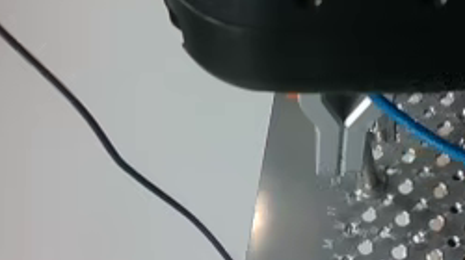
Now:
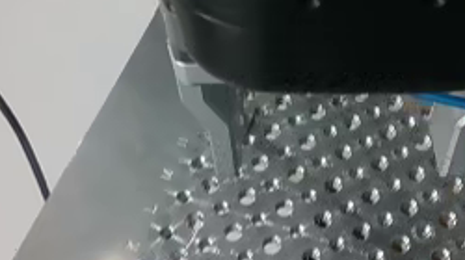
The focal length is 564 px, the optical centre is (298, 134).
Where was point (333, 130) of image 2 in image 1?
[461, 175]
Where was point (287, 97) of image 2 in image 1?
[412, 149]
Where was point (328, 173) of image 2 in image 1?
out of view
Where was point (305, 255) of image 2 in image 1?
out of view
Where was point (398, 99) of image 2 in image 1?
out of view
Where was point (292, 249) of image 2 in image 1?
out of view
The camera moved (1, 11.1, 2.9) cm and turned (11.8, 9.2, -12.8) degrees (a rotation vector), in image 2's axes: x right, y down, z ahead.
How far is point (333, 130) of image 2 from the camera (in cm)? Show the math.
Same point in image 1: (461, 175)
Lens distortion: small
Without the rotation = (461, 175) rotated by (-11.8, -9.2, 12.8) degrees = (345, 317)
Parallax in y = 317 - 130 = 187 px
Pixels from centre = 317 - 134 = 183 px
Depth = (focal length * move down - pixels from centre * move ahead) / parallax = (564 * 11.1 - 183 * 2.9) / 187 = (6260.4 - 530.7) / 187 = 5729.7 / 187 = 30.6 cm
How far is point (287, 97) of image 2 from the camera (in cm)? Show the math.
Same point in image 1: (412, 149)
Lens distortion: small
Without the rotation = (412, 149) rotated by (-11.8, -9.2, 12.8) degrees = (303, 281)
Parallax in y = 281 - 97 = 184 px
Pixels from centre = 281 - 134 = 147 px
Depth = (focal length * move down - pixels from centre * move ahead) / parallax = (564 * 11.1 - 147 * 2.9) / 184 = (6260.4 - 426.3) / 184 = 5834.1 / 184 = 31.7 cm
